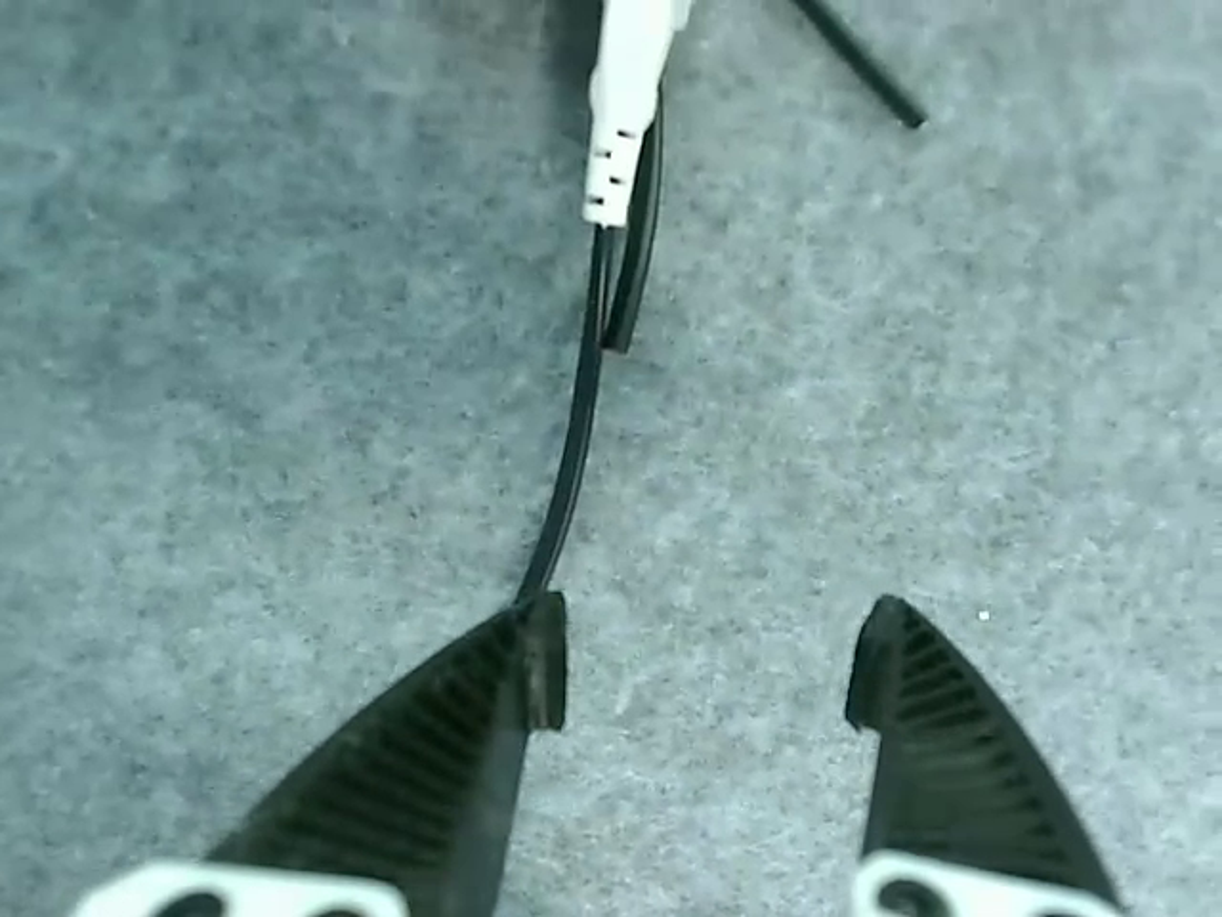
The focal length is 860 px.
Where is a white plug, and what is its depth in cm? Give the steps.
Position in the image: (632, 77)
Edge pixels: (589, 96), (653, 115)
Apparent size = sqrt((653 - 589)^2 + (115 - 96)^2) = 67 px
Physical size: about 1.0 cm
Depth = focal length * physical size / apparent size = 860 * 1.0 / 67 = 12.8 cm
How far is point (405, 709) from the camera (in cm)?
9.9
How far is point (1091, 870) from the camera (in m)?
0.077
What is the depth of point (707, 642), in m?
0.172
